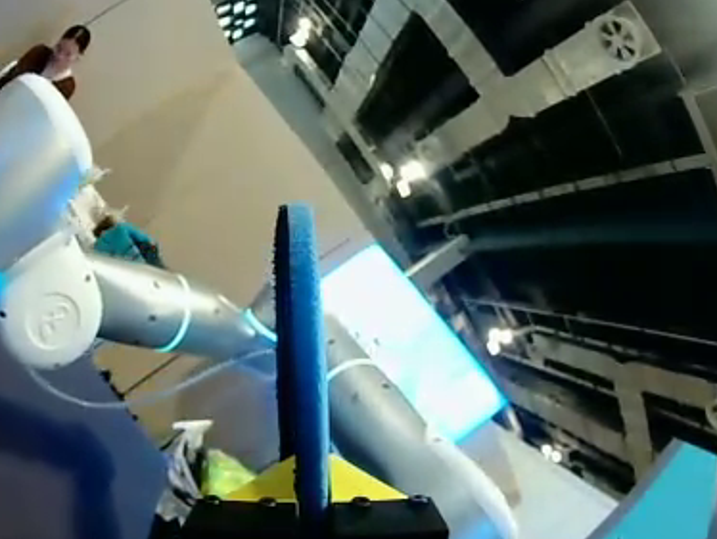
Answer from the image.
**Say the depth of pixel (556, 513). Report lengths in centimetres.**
231.8

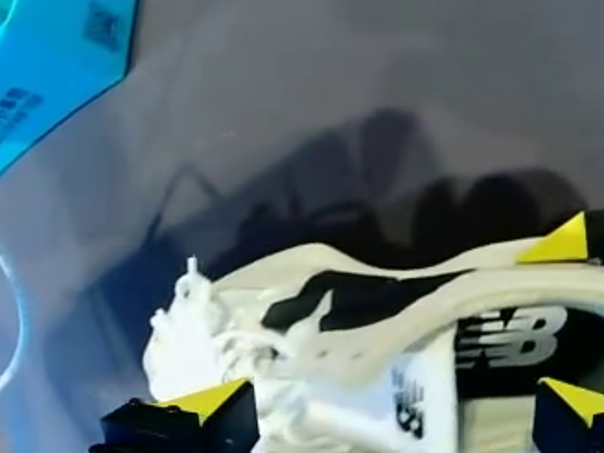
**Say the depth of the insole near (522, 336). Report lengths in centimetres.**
15.5

